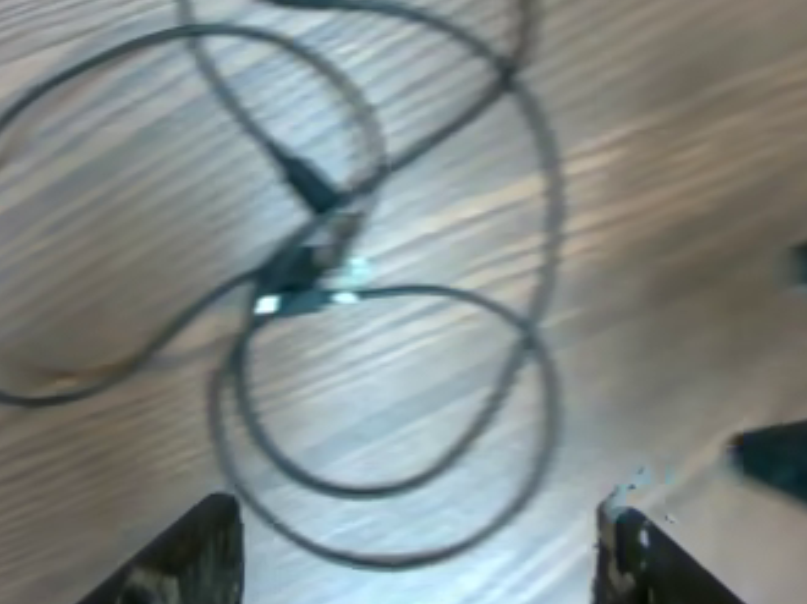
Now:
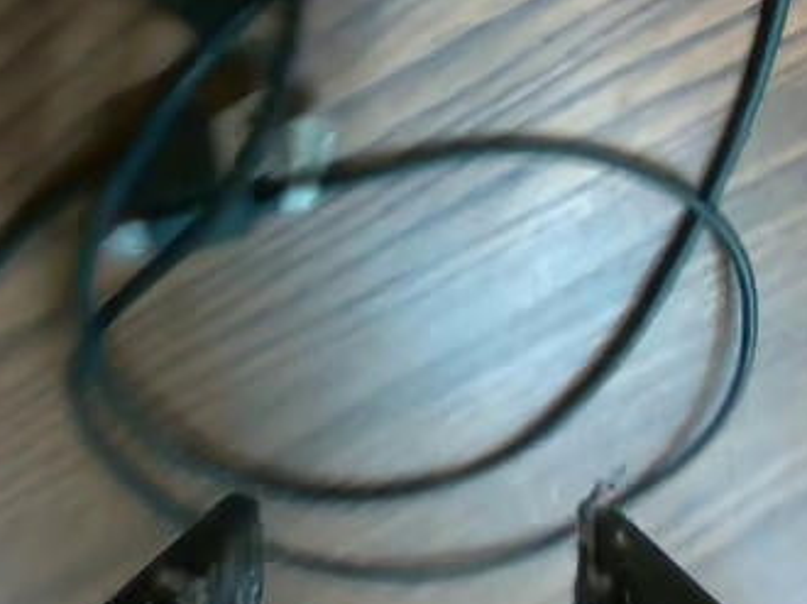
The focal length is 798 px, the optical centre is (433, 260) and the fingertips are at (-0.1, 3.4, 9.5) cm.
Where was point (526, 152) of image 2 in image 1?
[445, 295]
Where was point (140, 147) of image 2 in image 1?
[283, 262]
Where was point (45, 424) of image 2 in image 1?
[189, 410]
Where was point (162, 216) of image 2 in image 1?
[284, 296]
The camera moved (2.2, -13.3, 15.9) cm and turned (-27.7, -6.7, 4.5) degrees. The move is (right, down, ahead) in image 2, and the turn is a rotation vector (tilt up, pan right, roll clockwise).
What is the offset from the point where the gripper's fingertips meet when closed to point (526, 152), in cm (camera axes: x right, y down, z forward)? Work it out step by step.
In image 1: (445, 295)
Lens distortion: small
With the camera's turn undone = (445, 295) rotated by (27.7, 6.7, -4.5) degrees = (533, -122)
Disparity in y = -122 - 152 = -274 px
Pixels from centre = -122 - 260 = -382 px
Depth = (focal length * move down - pixels from centre * move ahead) / disparity = (798 * (-13.3) - (-382) * 15.9) / (-274) = (-10613.4 - (-6073.8)) / (-274) = -4539.6 / (-274) = 16.6 cm
Right of the camera = (x - centre x) * depth / focal length = (526 - 433) * 16.6 / 798 = 1.9 cm
Down from the camera = (y - centre y) * depth / focal length = (152 - 260) * 16.6 / 798 = -2.2 cm
Offset = (right, down, depth) - fingertips = (1.9, -2.2, 16.6) - (-0.1, 3.4, 9.5) = (2.0, -5.6, 7.1) cm
Between the fingers? no
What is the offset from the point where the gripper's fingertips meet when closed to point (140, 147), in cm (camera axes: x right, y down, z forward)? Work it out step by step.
In image 1: (283, 262)
Lens distortion: small
With the camera's turn undone = (283, 262) rotated by (27.7, 6.7, -4.5) degrees = (351, -143)
Disparity in y = -143 - 147 = -290 px
Pixels from centre = -143 - 260 = -403 px
Depth = (focal length * move down - pixels from centre * move ahead) / disparity = (798 * (-13.3) - (-403) * 15.9) / (-290) = (-10613.4 - (-6407.7)) / (-290) = -4205.7 / (-290) = 14.5 cm
Right of the camera = (x - centre x) * depth / focal length = (140 - 433) * 14.5 / 798 = -5.3 cm
Down from the camera = (y - centre y) * depth / focal length = (147 - 260) * 14.5 / 798 = -2.1 cm
Offset = (right, down, depth) - fingertips = (-5.3, -2.1, 14.5) - (-0.1, 3.4, 9.5) = (-5.2, -5.5, 5.0) cm
Between the fingers? no
